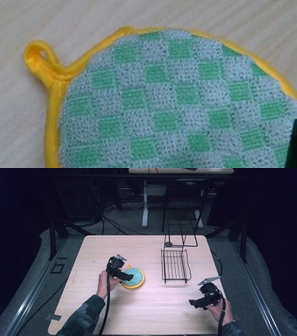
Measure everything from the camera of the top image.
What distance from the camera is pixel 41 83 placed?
0.165 metres

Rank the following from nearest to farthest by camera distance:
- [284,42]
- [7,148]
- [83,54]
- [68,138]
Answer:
[68,138]
[7,148]
[83,54]
[284,42]

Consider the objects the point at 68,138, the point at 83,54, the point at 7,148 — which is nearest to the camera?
the point at 68,138

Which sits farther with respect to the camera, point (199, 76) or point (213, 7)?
point (213, 7)

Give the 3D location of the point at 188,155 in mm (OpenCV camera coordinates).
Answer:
(16, 30, 130)

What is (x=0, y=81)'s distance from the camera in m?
0.162

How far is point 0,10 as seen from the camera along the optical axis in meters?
0.180

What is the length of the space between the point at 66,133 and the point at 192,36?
7.4 cm

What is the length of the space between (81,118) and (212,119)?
0.184 feet

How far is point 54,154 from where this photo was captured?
0.441 ft

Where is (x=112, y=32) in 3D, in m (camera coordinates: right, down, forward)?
(-0.021, -0.029, 0.184)

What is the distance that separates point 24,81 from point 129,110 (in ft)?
0.219

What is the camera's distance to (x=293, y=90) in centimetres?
16.7

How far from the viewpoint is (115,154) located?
127mm

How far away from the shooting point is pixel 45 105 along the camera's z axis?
160 mm

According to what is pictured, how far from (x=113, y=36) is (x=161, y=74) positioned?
0.129 feet

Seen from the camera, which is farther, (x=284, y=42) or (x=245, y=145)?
(x=284, y=42)

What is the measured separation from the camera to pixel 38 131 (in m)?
0.155

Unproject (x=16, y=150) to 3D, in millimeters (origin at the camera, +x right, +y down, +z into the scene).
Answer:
(-66, 33, 149)

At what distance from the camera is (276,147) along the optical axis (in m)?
0.137

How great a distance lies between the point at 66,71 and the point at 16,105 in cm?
3.3
